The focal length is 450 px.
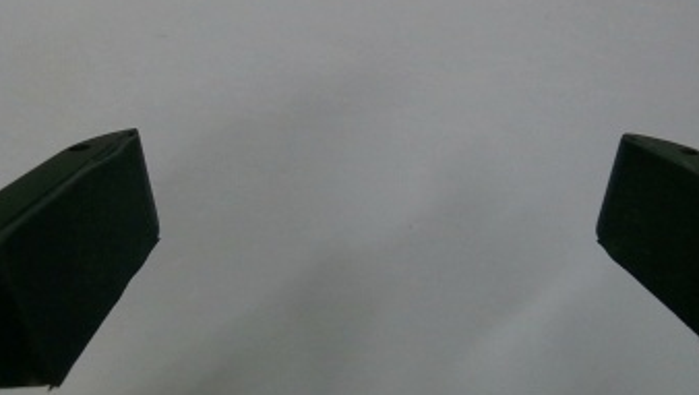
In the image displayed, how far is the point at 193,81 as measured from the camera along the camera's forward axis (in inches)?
7.15

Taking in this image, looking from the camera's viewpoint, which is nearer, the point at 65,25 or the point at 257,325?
the point at 257,325

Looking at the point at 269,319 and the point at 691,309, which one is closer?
the point at 691,309

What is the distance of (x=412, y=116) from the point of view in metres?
0.176

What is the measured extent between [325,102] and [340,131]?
0.015 meters

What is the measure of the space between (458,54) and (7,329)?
0.179 m

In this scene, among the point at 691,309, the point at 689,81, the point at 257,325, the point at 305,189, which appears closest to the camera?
the point at 691,309

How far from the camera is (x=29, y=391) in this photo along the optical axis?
13.1 cm

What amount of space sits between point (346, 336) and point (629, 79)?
15.7 centimetres

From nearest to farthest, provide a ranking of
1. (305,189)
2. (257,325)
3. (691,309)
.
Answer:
(691,309), (257,325), (305,189)

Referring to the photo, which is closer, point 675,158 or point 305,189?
point 675,158

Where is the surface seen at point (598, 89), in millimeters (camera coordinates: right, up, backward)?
(103, 45, -183)

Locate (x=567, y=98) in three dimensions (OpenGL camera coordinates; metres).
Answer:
(0.089, 0.041, -0.181)

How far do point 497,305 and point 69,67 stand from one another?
19.0cm

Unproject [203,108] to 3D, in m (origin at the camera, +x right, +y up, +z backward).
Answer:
(-0.057, 0.035, -0.176)

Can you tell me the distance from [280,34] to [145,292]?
0.118 metres

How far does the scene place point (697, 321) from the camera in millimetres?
70

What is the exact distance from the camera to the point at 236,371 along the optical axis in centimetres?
13.5

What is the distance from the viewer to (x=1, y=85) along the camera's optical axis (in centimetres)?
17.9

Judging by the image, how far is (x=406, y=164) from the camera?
16.6 cm

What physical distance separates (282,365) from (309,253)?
0.117 feet

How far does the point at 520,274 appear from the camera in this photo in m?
0.149

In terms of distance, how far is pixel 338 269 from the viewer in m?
0.149
